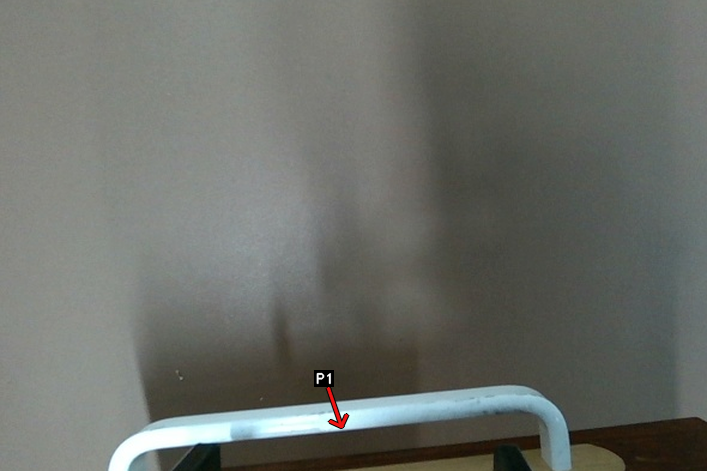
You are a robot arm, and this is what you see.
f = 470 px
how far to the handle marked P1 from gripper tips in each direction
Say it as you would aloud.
Six millimetres left, eight millimetres up, seven millimetres forward.
